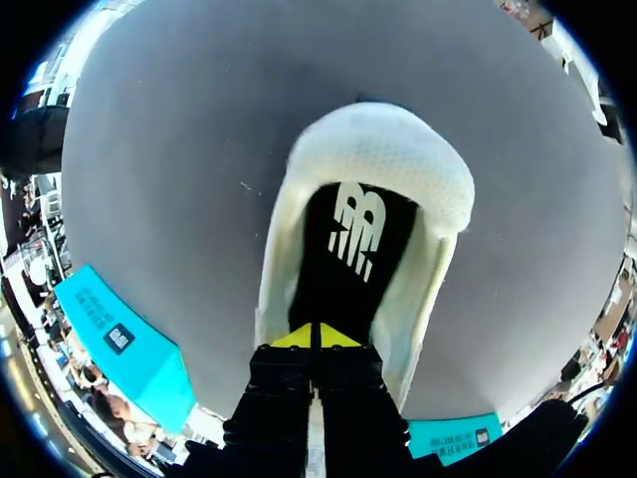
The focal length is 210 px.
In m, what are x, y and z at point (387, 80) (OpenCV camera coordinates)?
(0.053, -0.122, 0.115)

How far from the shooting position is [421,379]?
21.2 cm

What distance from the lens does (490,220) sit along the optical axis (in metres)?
0.14

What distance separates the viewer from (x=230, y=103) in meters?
0.14

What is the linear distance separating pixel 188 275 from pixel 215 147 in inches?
5.67

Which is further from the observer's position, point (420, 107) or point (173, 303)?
point (173, 303)

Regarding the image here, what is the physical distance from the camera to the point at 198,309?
0.740 ft

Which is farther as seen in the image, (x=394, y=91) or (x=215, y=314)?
(x=215, y=314)

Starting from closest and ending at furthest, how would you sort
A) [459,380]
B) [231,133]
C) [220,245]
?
[231,133]
[220,245]
[459,380]

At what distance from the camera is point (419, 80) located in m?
0.11

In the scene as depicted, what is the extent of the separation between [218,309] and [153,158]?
189mm

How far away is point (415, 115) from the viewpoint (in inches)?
4.78

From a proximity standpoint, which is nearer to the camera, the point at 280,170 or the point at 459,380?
the point at 280,170

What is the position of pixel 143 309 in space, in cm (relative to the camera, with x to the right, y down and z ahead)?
(-30.6, 11.6, 26.6)

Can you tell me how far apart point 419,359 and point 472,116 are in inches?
10.01

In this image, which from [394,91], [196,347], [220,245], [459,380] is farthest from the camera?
[196,347]

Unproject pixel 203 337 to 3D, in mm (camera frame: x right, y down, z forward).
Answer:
(-160, 132, 246)

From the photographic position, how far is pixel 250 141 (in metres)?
0.15

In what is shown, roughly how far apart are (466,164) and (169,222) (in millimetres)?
287

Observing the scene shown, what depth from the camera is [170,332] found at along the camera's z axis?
266 millimetres

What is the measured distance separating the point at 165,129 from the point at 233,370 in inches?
13.23

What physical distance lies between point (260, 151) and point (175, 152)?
0.10m

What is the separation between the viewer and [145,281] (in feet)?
0.77
